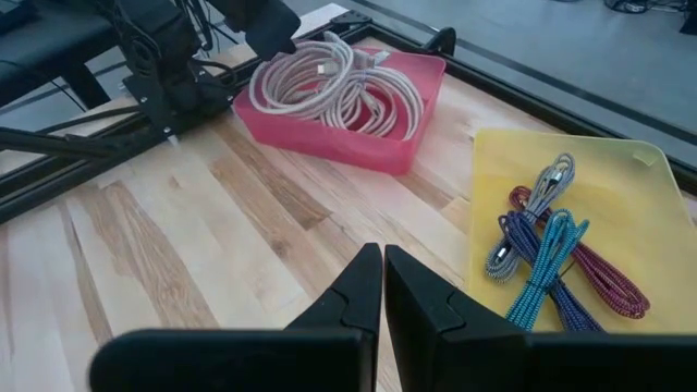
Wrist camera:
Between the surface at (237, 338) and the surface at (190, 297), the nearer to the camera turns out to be the surface at (237, 338).
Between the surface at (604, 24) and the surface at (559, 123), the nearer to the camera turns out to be the surface at (559, 123).
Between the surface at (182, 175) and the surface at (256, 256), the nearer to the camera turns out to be the surface at (256, 256).
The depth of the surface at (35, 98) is 73.2 cm.
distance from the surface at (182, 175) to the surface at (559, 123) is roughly 51.0 cm
